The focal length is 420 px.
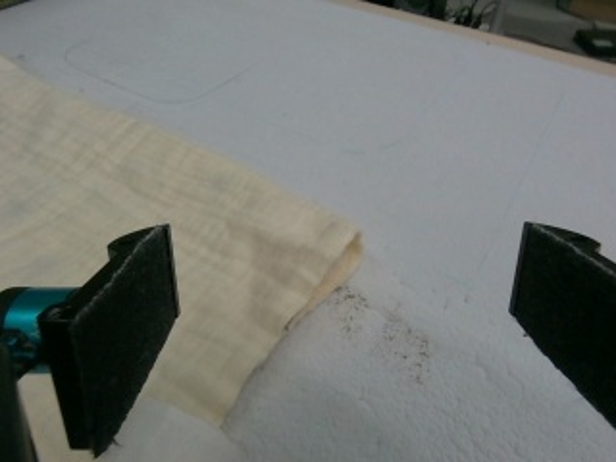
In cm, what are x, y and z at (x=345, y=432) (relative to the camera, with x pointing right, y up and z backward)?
(1.3, -6.9, -14.3)

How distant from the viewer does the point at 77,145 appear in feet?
0.816

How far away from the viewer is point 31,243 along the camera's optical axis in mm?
196

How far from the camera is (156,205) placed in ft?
0.707

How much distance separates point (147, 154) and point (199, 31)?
0.579 feet

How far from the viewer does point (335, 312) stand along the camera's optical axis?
175 mm

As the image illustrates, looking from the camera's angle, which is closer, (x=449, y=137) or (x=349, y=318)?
(x=349, y=318)

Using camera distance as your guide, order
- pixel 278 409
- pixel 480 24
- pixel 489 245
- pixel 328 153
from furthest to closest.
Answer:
1. pixel 480 24
2. pixel 328 153
3. pixel 489 245
4. pixel 278 409

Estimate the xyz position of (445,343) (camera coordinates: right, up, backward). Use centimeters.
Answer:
(5.4, -4.5, -16.7)

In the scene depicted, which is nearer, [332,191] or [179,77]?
[332,191]

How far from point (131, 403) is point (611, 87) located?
0.370 m

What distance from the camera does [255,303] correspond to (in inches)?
6.96

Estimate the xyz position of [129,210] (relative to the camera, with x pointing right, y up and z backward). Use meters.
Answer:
(-0.091, 0.010, -0.212)

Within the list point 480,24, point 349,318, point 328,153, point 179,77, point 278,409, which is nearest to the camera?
point 278,409

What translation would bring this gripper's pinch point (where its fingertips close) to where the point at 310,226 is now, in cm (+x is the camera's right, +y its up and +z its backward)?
(-0.5, 0.9, -9.5)

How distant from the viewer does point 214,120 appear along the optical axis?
0.885ft

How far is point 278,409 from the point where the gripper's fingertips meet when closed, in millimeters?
69

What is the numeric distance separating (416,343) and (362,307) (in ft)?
0.085

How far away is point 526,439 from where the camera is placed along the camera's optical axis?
0.469 ft

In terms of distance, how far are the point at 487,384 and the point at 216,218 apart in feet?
0.460

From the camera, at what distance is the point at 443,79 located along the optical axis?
0.311 meters

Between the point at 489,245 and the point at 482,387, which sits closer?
the point at 482,387

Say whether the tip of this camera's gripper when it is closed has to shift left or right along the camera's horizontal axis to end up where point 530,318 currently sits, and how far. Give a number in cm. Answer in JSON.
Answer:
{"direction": "right", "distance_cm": 4.3}

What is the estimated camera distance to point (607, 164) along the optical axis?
247 millimetres

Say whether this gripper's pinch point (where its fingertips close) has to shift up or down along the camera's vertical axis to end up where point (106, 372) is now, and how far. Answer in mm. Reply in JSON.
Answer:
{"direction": "down", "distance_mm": 18}

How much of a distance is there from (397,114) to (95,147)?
191 mm

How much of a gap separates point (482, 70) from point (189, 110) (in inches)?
8.70
